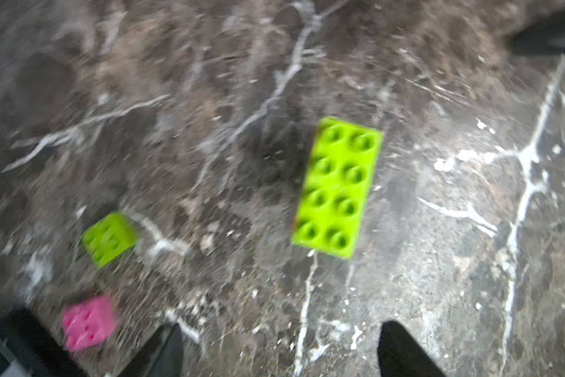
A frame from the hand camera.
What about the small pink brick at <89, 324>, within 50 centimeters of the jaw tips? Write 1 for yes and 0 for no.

1

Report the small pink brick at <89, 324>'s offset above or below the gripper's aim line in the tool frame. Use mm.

Move the gripper 161 millimeters down.

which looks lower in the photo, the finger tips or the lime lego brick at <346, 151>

The finger tips are lower in the photo.

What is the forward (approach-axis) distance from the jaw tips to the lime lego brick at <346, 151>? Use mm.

89 millimeters.

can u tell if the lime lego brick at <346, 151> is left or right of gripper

Hmm, right.

